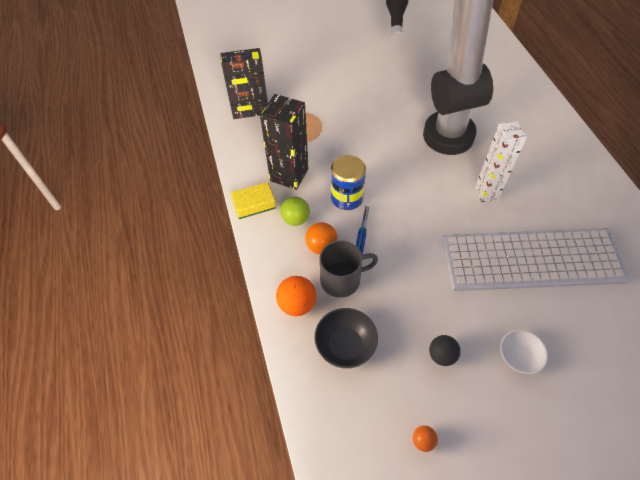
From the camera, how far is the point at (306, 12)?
Approximately 1.570 metres
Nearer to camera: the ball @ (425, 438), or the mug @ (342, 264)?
The ball
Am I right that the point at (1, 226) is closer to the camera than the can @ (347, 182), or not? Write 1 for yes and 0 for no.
0
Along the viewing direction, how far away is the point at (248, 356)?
Approximately 1.788 metres
